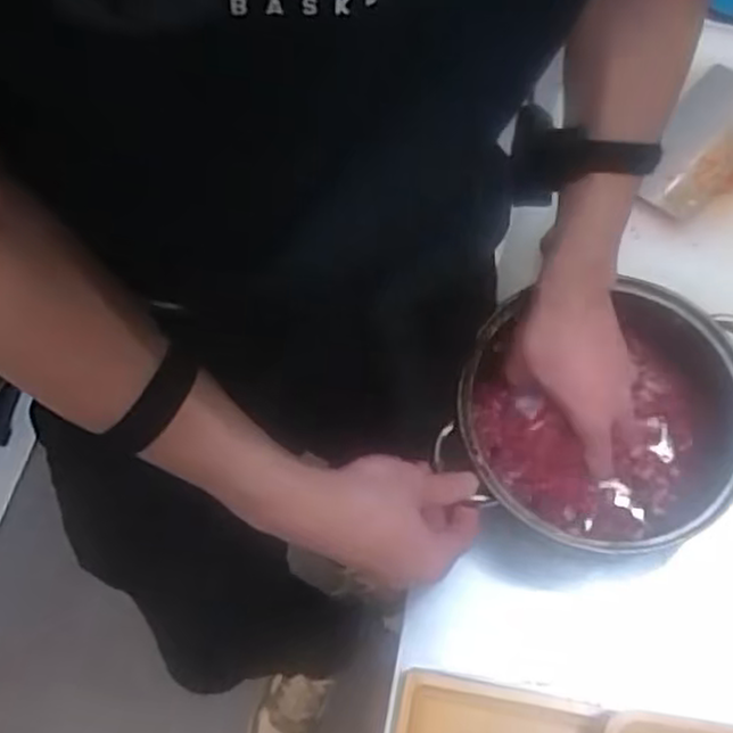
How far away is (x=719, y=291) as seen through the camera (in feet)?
2.301

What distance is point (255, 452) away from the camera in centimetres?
46.5

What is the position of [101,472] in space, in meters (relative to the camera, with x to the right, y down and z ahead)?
(-0.231, 0.092, 0.737)

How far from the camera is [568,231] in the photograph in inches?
21.39

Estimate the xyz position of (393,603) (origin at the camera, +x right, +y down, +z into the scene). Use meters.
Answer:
(0.044, 0.373, 1.319)

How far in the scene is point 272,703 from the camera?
1.264 metres

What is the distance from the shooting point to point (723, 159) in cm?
73.8

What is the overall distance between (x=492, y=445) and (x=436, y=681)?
17.3 cm

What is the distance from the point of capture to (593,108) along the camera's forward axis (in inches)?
19.34

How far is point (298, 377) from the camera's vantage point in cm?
49.6

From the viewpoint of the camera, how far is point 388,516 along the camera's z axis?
516 mm

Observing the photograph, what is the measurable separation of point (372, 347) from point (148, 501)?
36.7cm

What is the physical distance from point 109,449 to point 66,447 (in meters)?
0.042

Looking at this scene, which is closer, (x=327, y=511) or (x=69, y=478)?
(x=327, y=511)

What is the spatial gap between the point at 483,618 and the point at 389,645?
0.494 metres

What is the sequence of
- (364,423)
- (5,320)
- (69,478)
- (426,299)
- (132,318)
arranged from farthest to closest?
(69,478), (364,423), (426,299), (132,318), (5,320)

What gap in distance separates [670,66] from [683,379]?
0.263m

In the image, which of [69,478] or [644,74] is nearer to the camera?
[644,74]

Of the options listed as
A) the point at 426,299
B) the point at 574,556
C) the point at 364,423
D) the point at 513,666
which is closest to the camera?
the point at 426,299

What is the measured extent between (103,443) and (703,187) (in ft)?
1.938

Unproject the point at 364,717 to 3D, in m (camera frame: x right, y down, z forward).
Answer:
(0.000, 0.524, 1.270)

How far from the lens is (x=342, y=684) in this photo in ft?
4.174

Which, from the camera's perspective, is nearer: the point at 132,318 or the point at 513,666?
the point at 132,318
